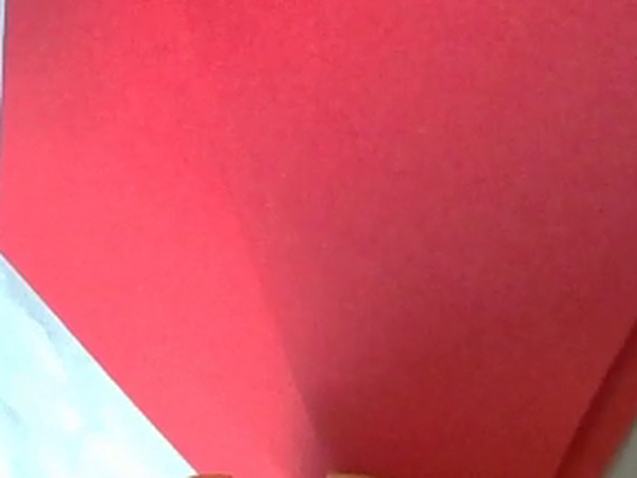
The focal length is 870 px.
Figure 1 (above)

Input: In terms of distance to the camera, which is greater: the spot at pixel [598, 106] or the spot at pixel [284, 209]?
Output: the spot at pixel [284, 209]
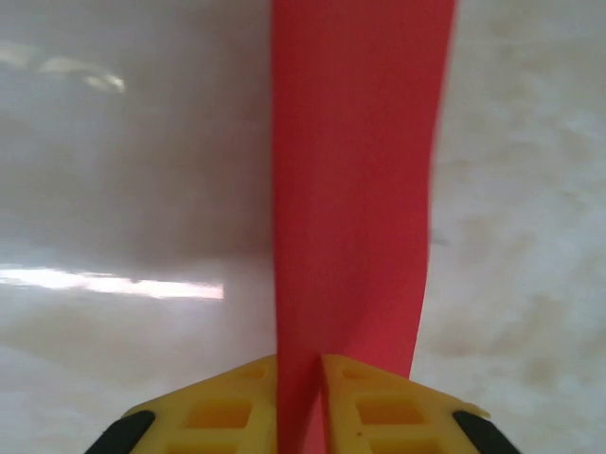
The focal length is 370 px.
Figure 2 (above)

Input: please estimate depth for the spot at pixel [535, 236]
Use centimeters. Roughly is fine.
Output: about 16 cm
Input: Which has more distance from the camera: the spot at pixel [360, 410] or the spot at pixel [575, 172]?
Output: the spot at pixel [575, 172]
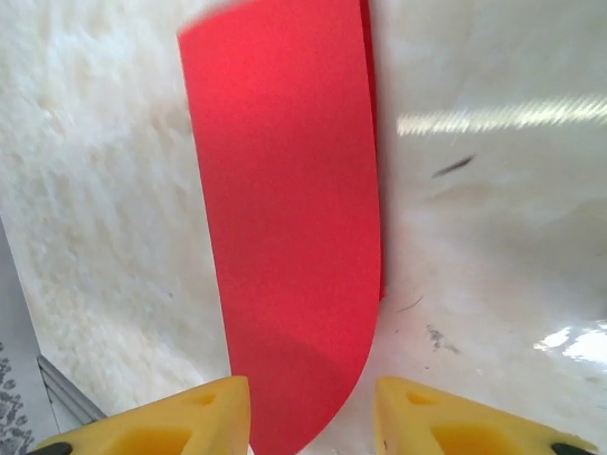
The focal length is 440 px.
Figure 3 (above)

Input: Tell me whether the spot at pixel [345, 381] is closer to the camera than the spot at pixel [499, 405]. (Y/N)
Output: N
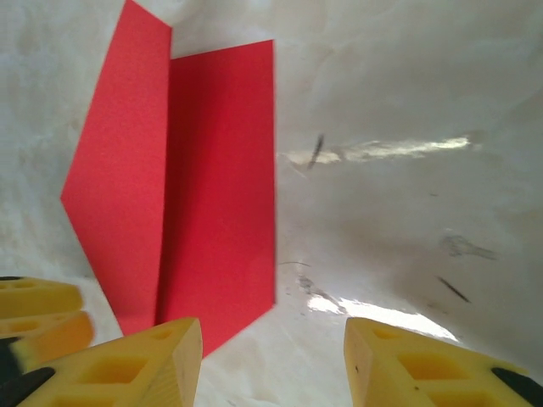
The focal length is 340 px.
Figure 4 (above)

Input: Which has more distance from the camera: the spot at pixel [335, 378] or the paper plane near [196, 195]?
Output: the paper plane near [196, 195]
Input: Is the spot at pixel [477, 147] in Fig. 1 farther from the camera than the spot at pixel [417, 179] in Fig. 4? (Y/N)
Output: N
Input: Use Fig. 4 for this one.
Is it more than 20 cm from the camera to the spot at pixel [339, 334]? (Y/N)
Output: N
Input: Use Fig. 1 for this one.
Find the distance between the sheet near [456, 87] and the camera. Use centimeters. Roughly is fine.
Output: about 7 cm
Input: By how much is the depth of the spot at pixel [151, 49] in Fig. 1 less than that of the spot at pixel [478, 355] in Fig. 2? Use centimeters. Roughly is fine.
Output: 8 cm
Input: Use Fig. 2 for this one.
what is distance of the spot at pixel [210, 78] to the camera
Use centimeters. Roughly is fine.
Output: about 10 cm
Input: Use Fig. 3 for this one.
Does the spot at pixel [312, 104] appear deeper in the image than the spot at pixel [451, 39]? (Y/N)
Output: Y
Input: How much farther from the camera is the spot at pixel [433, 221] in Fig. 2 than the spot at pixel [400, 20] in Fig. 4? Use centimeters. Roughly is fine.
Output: 5 cm
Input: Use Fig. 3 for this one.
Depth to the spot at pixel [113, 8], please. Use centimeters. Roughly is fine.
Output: about 23 cm
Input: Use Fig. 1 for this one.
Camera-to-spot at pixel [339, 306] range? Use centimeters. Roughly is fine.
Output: about 9 cm
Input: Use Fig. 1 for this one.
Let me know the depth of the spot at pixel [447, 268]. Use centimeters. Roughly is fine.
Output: about 8 cm
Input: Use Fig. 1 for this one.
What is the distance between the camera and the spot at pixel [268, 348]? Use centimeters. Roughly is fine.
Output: about 10 cm
